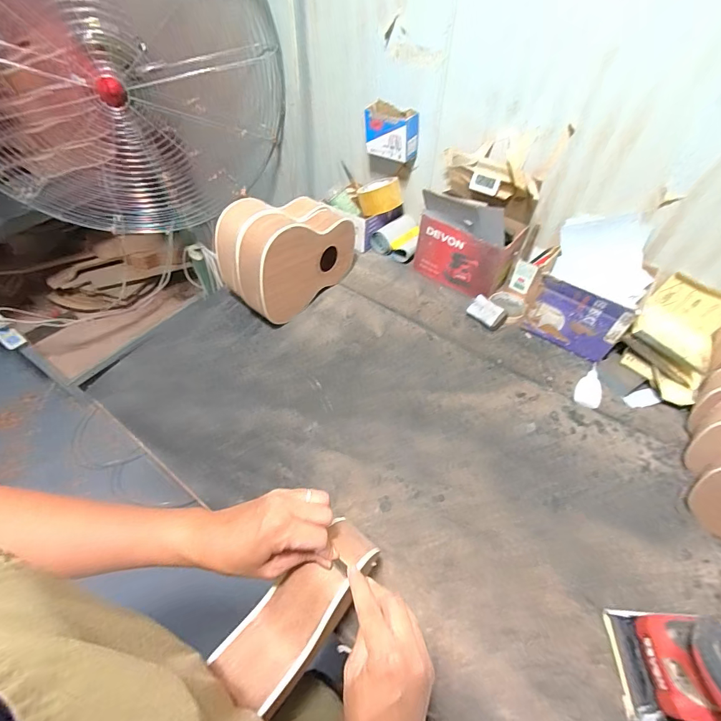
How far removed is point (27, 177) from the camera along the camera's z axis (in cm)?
125.9

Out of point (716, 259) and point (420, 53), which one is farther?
point (420, 53)

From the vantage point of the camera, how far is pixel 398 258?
0.920 meters

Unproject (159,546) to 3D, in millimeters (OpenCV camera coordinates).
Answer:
(-187, 172, 349)

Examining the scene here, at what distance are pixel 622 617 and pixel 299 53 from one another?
3.956ft

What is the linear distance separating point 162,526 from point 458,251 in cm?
70.4

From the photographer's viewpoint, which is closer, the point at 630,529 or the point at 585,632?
the point at 585,632

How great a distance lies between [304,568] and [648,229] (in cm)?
76.8

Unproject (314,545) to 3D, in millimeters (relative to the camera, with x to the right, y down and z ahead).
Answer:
(-44, 175, 356)

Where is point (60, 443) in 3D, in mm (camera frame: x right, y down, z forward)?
(-1212, 334, 1521)

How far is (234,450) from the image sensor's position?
2.065ft

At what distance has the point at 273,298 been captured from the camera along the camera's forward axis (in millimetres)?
731

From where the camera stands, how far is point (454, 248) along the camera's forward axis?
792 mm

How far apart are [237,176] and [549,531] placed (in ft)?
3.733

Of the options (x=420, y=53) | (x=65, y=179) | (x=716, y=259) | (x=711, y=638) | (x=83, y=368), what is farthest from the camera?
(x=83, y=368)

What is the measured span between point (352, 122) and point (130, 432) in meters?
0.868

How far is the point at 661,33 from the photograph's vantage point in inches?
20.20

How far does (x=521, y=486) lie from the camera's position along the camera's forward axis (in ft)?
1.948

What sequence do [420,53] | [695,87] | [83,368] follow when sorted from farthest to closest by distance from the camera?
[83,368] > [420,53] > [695,87]

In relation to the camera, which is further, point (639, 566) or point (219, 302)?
point (219, 302)

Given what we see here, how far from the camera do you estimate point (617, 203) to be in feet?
2.190

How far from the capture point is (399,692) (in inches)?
11.61

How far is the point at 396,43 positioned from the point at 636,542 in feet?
3.123
